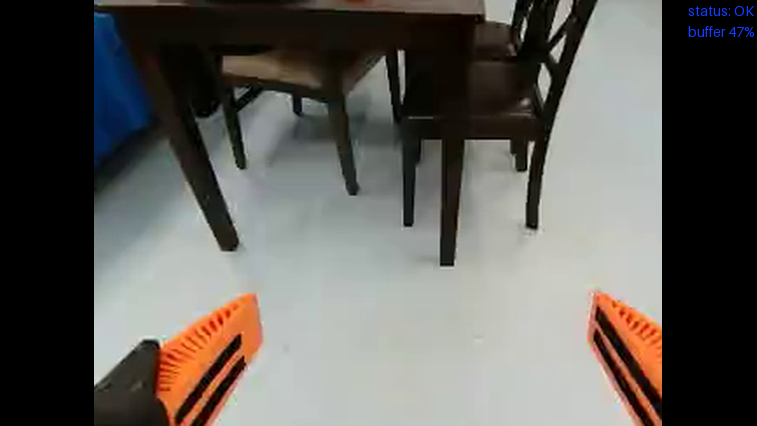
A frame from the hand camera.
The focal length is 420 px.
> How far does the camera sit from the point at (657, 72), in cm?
223.5 cm
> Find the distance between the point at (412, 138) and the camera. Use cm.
116.4 cm
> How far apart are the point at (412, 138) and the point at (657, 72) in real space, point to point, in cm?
194.1 cm
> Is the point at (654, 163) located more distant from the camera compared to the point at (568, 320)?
yes
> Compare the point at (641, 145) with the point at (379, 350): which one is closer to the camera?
the point at (379, 350)
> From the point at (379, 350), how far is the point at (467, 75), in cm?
69.0 cm
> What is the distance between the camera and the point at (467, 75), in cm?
88.0 cm
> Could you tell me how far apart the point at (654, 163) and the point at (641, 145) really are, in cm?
13.5 cm
